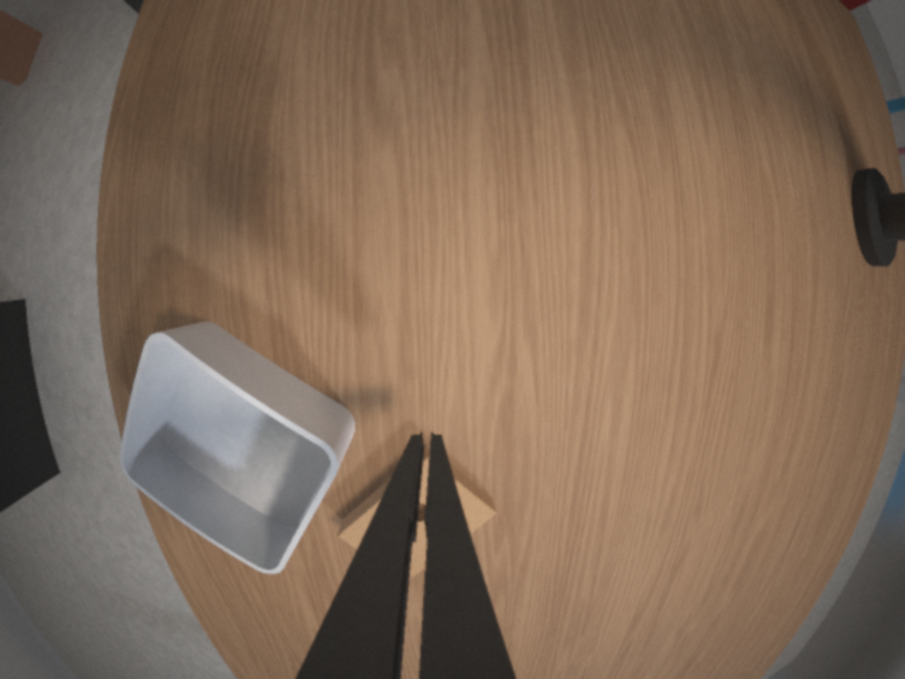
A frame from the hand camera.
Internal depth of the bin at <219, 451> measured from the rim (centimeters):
3.6
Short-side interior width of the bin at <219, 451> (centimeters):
7.8
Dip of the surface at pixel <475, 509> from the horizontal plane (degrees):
1
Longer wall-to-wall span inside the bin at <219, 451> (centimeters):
9.0
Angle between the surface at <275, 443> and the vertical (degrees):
90
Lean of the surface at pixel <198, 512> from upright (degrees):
0
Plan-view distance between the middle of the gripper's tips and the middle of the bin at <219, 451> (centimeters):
9.3
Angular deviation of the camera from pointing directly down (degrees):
10
